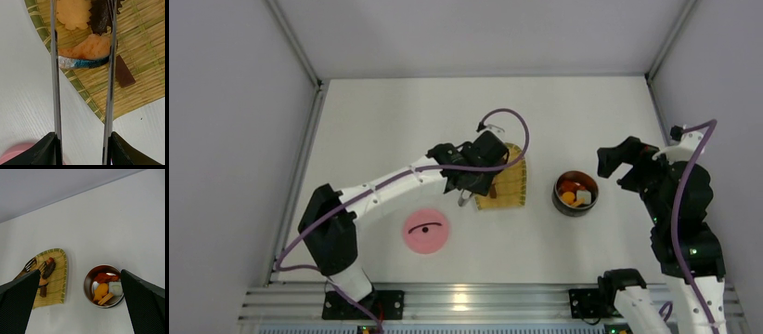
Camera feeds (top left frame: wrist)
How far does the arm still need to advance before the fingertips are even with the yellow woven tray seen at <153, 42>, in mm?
123 mm
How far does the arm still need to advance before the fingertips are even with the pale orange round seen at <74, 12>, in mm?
140 mm
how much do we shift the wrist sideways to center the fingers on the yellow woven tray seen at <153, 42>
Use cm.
Right by 8.1 cm
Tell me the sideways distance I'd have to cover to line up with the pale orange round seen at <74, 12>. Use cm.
Left by 1.0 cm
